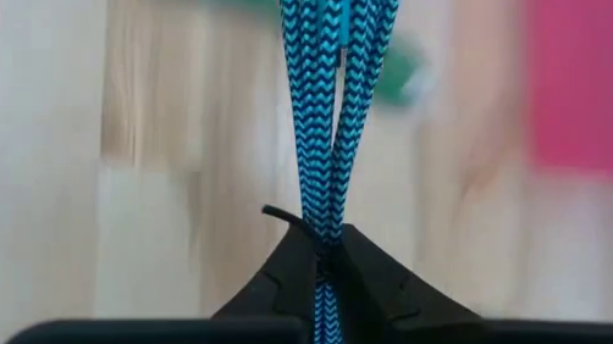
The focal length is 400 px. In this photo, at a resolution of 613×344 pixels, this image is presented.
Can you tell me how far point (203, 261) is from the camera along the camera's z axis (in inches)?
7.02

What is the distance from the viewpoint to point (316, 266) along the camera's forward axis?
0.083m

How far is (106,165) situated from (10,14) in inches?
2.94

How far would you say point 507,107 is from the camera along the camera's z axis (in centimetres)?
23.6

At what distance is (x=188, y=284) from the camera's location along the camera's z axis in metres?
0.176

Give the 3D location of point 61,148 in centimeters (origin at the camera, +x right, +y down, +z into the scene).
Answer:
(-10.4, -1.0, 16.3)

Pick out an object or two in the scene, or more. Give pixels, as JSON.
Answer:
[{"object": "bundled blue-and-black braided USB cable", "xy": [330, 60]}]

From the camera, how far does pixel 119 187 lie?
0.169 m

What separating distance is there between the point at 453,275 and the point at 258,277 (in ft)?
0.572

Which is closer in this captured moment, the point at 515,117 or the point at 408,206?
the point at 408,206

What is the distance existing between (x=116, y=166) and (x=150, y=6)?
0.245ft

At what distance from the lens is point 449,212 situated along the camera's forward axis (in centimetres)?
22.0

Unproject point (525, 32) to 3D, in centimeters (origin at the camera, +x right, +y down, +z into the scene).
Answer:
(13.1, -8.4, 24.3)

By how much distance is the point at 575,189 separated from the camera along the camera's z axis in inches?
9.80

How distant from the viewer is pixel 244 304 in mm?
62

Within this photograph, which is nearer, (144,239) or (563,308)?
(144,239)

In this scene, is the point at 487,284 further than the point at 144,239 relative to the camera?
Yes
